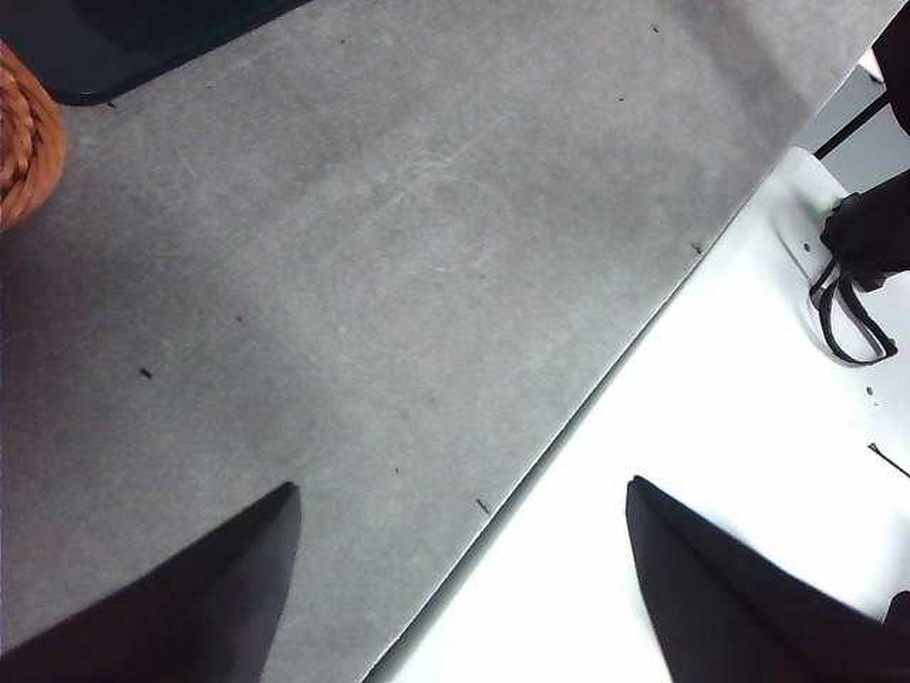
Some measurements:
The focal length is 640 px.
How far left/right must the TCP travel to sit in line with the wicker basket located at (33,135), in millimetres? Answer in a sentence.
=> Compared with the fingertips, the wicker basket located at (33,135) sits off to the side by 142 millimetres left.
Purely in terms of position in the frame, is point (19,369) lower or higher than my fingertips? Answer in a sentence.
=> Point (19,369) is higher in the frame.
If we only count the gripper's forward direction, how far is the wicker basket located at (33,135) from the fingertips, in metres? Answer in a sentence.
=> Measured along the approach axis, the fingertips are short of the wicker basket located at (33,135) by 0.117 metres.
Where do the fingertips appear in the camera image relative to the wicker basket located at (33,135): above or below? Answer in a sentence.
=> The fingertips appear below the wicker basket located at (33,135) in the camera image.
